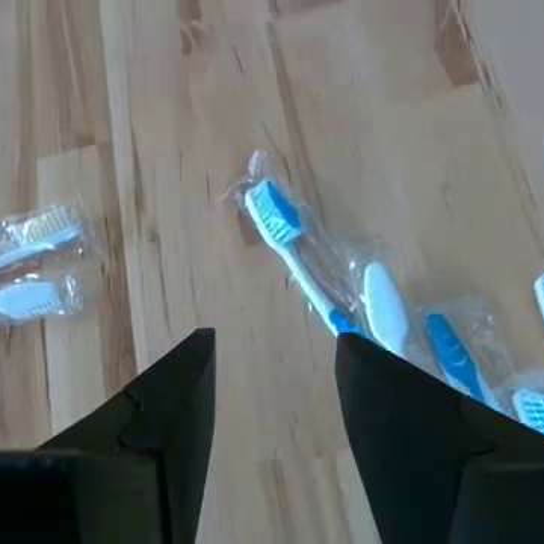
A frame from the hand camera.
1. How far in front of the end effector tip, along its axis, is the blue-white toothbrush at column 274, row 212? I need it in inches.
4.2
